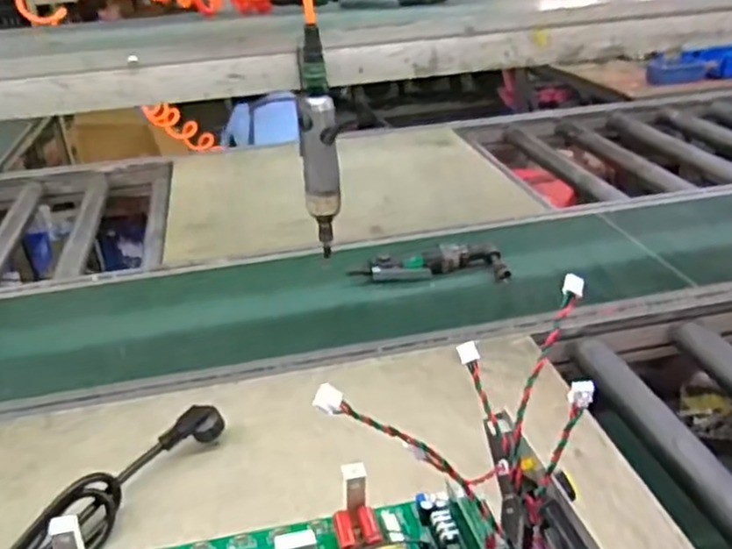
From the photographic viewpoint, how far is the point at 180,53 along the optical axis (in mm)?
737

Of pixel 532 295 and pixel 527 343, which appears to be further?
pixel 532 295

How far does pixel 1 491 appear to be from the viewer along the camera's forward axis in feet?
2.385

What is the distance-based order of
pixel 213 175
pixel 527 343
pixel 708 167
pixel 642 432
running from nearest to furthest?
pixel 642 432, pixel 527 343, pixel 213 175, pixel 708 167

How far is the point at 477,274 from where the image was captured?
1.089m

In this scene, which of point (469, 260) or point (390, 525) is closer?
point (390, 525)

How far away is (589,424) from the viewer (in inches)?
30.24

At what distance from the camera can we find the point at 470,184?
1.522 m

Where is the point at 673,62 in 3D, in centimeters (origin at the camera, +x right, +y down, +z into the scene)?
(93.6, -64.5, 213.7)

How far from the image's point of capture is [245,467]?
73.5cm

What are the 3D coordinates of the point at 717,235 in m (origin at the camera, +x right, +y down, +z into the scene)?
(0.591, -0.066, 1.181)

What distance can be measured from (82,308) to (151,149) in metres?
1.887

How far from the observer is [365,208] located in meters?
1.359

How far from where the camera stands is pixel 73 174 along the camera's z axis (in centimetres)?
176.4

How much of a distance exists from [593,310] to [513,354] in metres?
0.183

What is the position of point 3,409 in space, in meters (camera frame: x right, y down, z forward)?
(-0.447, 0.167, 0.866)

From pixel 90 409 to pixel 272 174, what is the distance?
0.813 metres

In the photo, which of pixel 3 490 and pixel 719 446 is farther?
pixel 719 446

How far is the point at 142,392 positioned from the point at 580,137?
56.79 inches

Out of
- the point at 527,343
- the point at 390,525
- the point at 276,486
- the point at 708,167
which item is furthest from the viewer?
the point at 708,167

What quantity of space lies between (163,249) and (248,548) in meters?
0.935

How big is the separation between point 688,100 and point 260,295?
1668 mm

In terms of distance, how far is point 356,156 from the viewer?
1.611 metres
